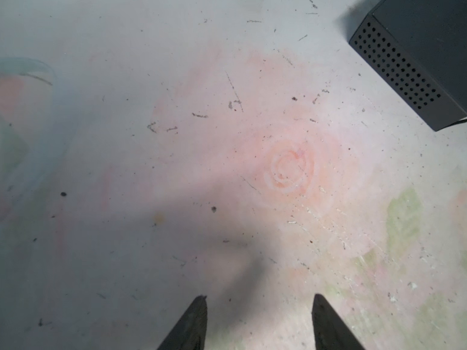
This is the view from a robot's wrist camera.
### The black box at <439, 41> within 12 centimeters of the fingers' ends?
No.

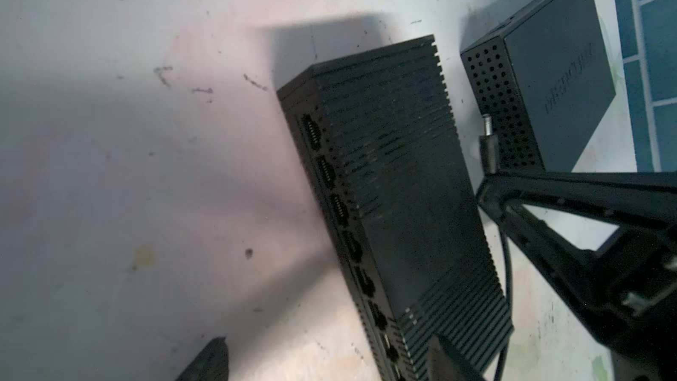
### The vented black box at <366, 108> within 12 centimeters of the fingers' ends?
Yes.

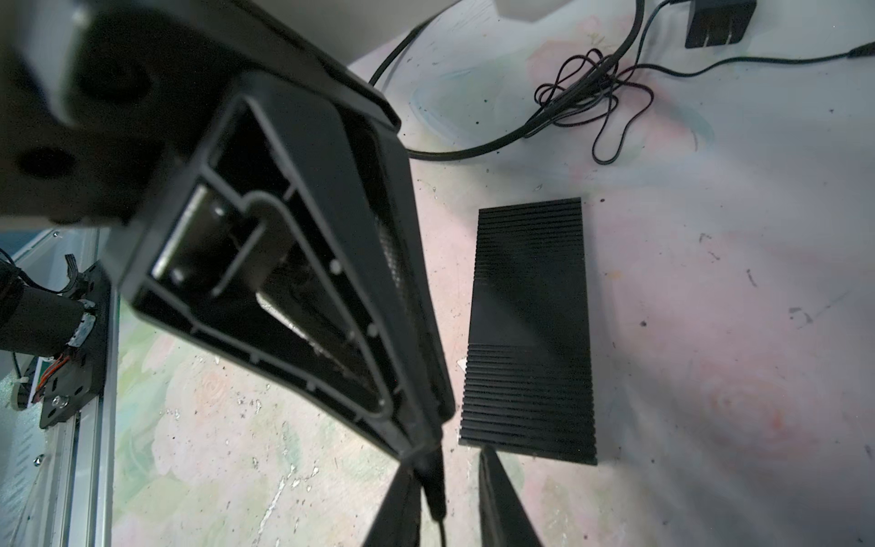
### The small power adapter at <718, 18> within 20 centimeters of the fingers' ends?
No.

